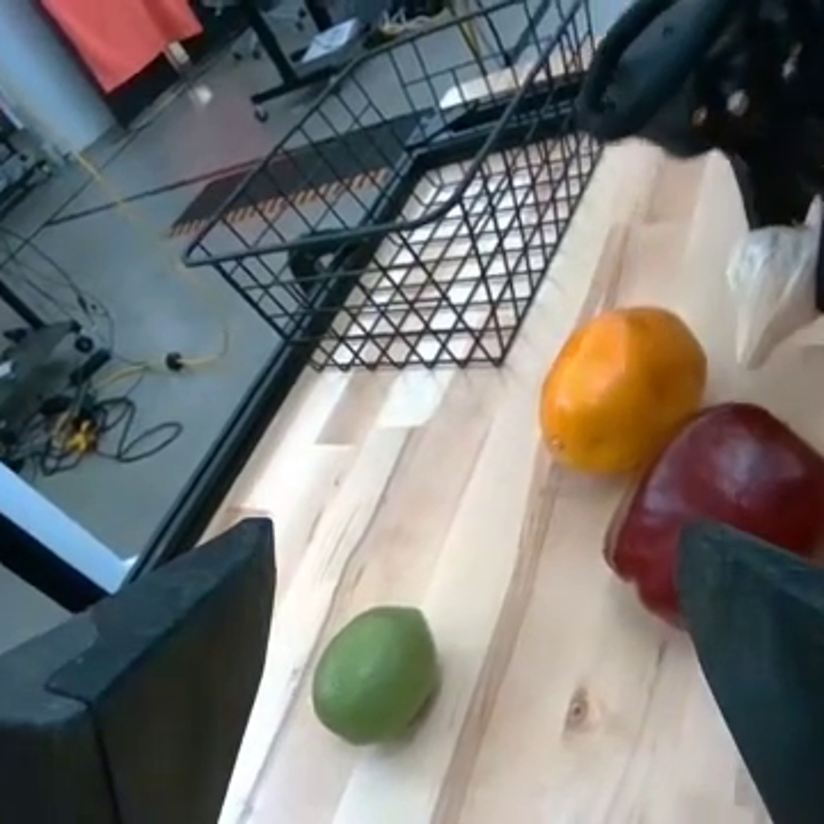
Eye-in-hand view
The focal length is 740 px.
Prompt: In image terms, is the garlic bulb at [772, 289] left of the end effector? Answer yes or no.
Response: no

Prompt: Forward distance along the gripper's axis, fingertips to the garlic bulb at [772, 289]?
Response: Roughly 20.7 cm.

